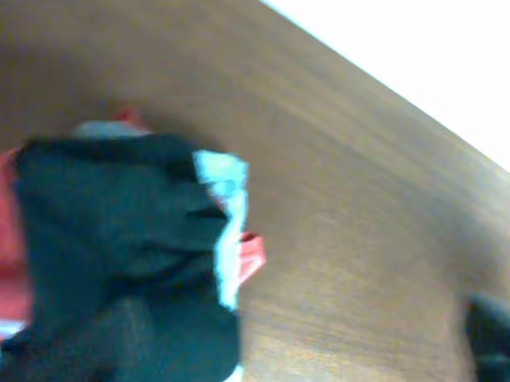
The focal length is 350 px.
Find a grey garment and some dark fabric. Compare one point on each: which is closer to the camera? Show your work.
Grey garment: at (93, 129), depth ~ 32.1 cm
Dark fabric: at (154, 210), depth ~ 23.3 cm
Comparison: 23.3 < 32.1
Answer: dark fabric
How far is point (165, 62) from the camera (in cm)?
40.4
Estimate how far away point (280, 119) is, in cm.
46.4
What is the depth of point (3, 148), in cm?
30.8
